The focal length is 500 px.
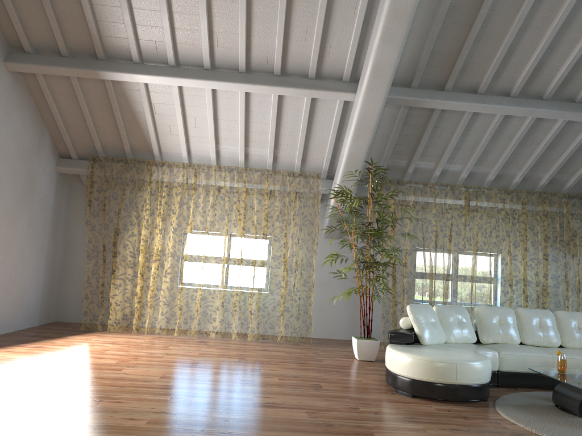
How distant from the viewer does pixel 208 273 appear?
15.1 meters

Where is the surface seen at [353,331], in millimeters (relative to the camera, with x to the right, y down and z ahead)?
(1038, 1874, 8331)

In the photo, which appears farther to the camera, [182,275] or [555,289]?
[182,275]

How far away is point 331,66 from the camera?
6140 mm

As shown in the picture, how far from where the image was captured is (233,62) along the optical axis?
241 inches

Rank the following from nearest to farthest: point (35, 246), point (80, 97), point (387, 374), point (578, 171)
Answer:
point (387, 374) < point (80, 97) < point (35, 246) < point (578, 171)

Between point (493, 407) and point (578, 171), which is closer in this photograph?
point (493, 407)

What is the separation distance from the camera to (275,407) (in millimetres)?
3785

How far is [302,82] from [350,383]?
11.6ft

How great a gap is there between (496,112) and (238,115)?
3.35 m

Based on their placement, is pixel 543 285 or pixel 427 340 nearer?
pixel 427 340

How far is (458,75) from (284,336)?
904 cm

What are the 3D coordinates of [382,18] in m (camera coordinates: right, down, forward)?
(0.89, -1.95, 4.91)

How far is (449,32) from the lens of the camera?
5.67 m

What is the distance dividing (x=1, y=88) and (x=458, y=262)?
1027cm

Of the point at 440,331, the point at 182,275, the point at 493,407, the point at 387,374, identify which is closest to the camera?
the point at 493,407

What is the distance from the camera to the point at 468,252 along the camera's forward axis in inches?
498

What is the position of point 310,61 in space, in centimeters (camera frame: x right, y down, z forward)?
(23, -190, 608)

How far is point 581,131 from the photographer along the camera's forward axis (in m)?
6.93

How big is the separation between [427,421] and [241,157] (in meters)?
4.87

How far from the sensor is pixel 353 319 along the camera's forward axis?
835cm

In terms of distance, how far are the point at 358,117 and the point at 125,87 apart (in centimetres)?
305

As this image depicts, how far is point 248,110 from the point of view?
6811 millimetres
